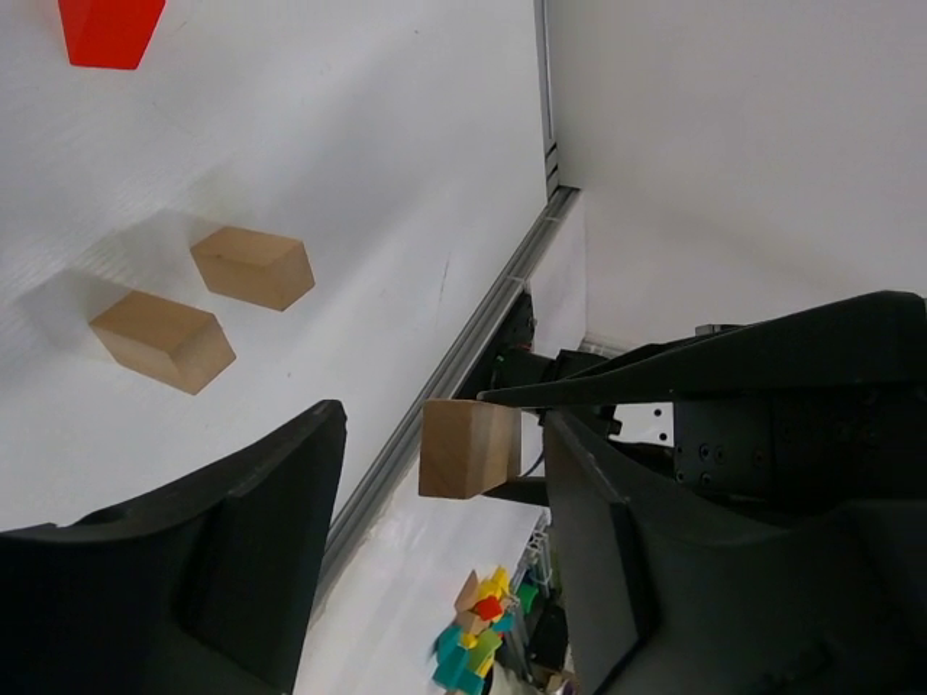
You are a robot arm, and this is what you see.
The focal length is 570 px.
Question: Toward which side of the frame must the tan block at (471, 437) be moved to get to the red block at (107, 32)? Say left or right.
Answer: left

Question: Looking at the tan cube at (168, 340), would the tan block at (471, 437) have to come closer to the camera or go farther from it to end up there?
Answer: farther

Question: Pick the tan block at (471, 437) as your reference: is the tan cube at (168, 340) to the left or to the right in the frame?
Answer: left

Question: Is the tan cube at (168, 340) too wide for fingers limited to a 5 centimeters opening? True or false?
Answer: False

